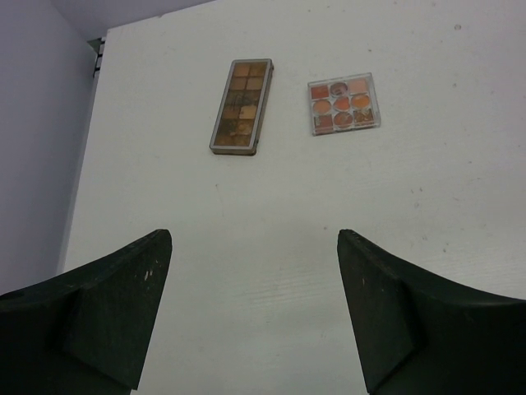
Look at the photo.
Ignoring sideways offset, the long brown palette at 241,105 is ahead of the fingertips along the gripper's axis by 23.6 cm.
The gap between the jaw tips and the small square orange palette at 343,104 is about 24.4 cm.
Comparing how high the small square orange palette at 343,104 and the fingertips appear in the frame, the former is higher.
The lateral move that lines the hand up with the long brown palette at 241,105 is 2.1 cm to the left.
